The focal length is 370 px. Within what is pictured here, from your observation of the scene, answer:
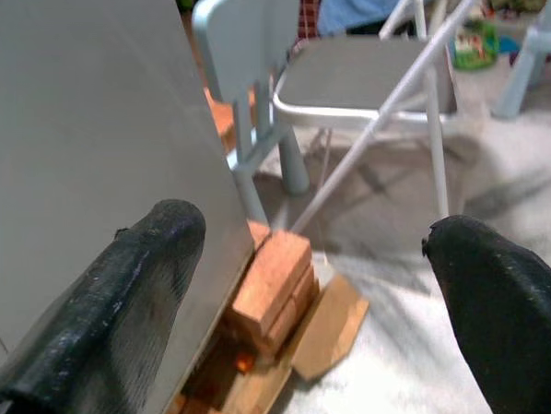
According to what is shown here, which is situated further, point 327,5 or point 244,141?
point 327,5

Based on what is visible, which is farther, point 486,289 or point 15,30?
point 15,30

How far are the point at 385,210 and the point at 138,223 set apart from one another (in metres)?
0.982

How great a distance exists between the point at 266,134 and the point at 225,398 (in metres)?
0.573

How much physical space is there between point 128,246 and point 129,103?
14.37 inches

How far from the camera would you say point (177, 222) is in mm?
88

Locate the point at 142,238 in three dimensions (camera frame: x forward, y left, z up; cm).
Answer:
(7.6, 2.7, -0.6)

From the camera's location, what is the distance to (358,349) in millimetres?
769

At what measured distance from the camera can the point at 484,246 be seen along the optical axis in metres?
0.078

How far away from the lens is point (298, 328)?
0.776 metres

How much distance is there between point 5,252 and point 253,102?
59.6cm

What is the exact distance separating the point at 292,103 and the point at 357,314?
0.472m

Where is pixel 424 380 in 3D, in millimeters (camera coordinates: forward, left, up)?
(707, -288, -336)

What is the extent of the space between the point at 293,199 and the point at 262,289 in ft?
1.443

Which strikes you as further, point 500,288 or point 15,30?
point 15,30

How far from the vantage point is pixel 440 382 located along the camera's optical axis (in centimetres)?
70.0

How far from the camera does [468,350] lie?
0.082m

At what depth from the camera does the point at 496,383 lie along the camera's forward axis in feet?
0.240

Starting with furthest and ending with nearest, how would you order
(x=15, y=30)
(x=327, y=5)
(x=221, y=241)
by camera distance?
1. (x=327, y=5)
2. (x=221, y=241)
3. (x=15, y=30)

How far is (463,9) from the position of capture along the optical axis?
50.6cm

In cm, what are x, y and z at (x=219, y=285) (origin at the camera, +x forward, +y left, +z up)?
(63.6, 9.6, -13.5)

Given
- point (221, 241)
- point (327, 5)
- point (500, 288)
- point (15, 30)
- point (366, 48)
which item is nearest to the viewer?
point (500, 288)

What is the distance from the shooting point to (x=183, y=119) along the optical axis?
1.576 feet
